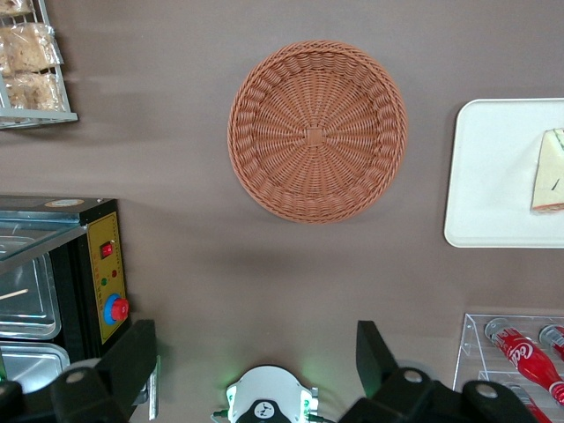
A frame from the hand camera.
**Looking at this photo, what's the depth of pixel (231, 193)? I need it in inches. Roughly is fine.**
25 in

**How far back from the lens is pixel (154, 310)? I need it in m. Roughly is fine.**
0.72 m

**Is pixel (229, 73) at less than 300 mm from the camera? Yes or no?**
No

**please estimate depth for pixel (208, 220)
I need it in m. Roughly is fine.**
0.66 m

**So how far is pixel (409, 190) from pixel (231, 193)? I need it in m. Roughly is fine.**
0.33 m

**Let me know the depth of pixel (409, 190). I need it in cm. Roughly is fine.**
63 cm

